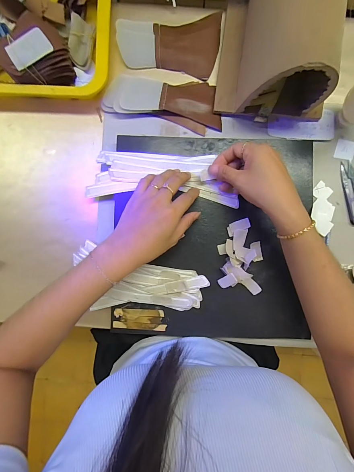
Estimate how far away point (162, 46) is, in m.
0.37
